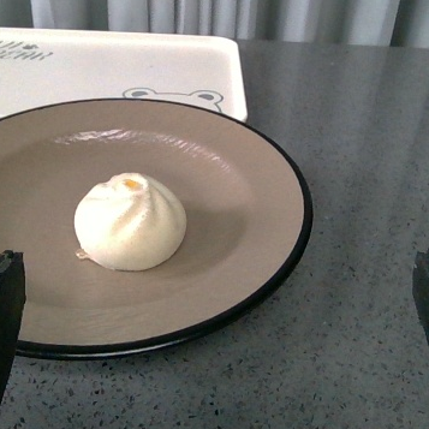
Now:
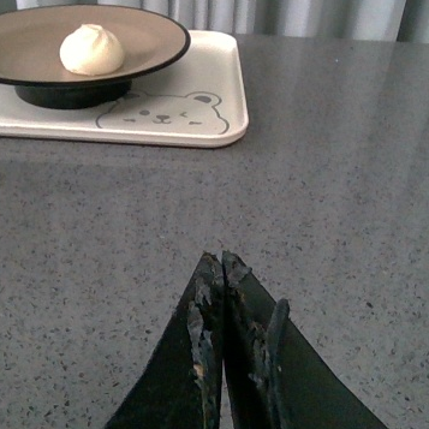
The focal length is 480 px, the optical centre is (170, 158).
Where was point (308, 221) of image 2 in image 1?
hidden
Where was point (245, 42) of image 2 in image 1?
[246, 47]
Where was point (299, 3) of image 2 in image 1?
[298, 9]
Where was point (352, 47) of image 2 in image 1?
[348, 51]
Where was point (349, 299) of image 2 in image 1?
[333, 265]
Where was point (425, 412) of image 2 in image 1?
[394, 352]
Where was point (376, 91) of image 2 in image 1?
[368, 91]
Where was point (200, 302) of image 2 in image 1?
on the gripper
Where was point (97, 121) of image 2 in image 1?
hidden
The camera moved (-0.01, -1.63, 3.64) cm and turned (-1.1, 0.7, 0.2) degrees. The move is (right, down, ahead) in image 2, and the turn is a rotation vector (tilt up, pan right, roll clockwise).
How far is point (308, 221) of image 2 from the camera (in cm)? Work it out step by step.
Match in image 1: hidden, so can't triangulate
Depth ≈ 30.7 cm
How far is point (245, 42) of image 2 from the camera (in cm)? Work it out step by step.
Match in image 1: (246, 47)
Lens distortion: small
With the camera's turn undone = (246, 47) rotated by (1.1, -0.7, -0.2) degrees = (240, 37)
Parallax in x = 240 - 245 = -5 px, too small to triangulate
Depth ≈ 62.1 cm
